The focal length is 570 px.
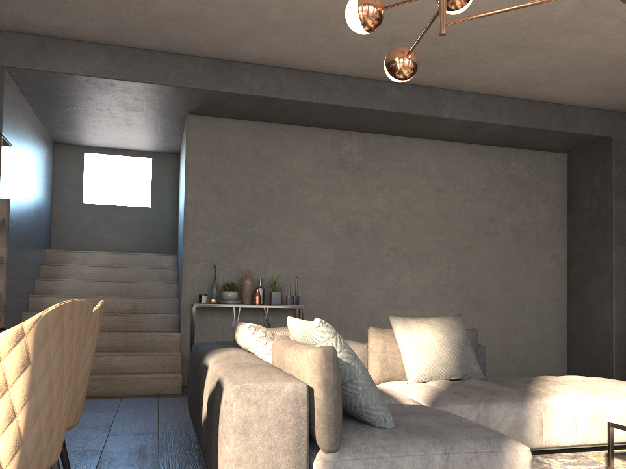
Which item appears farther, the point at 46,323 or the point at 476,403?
the point at 476,403

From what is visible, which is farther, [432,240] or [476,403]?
[432,240]

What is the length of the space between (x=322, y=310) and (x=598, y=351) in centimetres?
320

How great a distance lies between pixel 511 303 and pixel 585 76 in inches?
103

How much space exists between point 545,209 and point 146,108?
4.73 metres

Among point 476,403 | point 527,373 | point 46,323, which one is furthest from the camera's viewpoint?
point 527,373

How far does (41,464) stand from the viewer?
1371 mm

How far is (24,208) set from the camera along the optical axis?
18.5 feet

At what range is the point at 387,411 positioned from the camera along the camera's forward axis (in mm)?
2092

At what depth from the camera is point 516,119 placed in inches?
243

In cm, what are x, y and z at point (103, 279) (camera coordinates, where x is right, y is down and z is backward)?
(-242, 52, -663)

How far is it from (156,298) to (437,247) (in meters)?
3.20

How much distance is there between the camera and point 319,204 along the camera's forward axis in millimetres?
6268

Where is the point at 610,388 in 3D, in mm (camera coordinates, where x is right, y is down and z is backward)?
(1759, 908, -3317)

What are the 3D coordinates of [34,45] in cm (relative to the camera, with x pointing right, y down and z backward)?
(-233, -157, -498)

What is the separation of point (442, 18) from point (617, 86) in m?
4.04

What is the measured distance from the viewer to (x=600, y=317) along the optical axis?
6.43 meters

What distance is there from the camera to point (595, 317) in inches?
256

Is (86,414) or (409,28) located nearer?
(86,414)

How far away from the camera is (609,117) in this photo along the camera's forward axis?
21.3 ft

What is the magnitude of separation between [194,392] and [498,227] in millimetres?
4819

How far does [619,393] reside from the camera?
324 centimetres

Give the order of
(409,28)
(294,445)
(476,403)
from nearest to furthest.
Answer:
1. (294,445)
2. (476,403)
3. (409,28)
